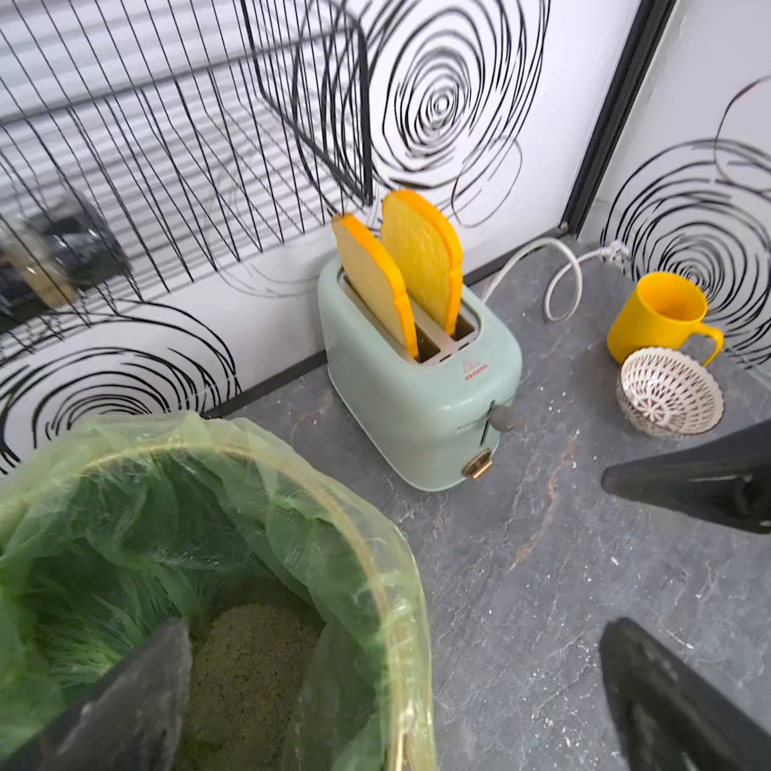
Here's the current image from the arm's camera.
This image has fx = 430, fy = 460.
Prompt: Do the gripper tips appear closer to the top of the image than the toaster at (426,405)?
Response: Nope

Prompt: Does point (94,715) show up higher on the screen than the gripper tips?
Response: Nope

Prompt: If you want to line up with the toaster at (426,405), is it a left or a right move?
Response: Right

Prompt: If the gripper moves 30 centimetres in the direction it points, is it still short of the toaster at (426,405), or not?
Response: Nope

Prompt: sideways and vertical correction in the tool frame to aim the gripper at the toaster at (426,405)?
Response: 2.7 centimetres right / 8.7 centimetres down

